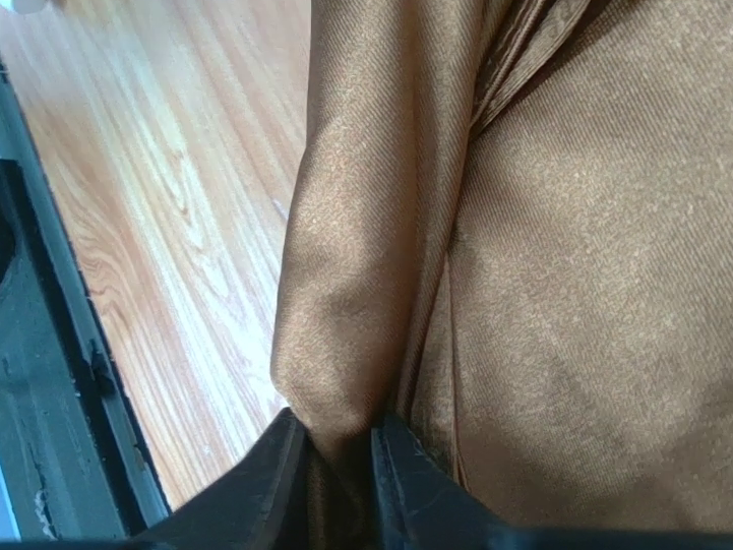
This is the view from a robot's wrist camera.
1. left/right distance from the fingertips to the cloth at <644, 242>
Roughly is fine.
5 cm right.
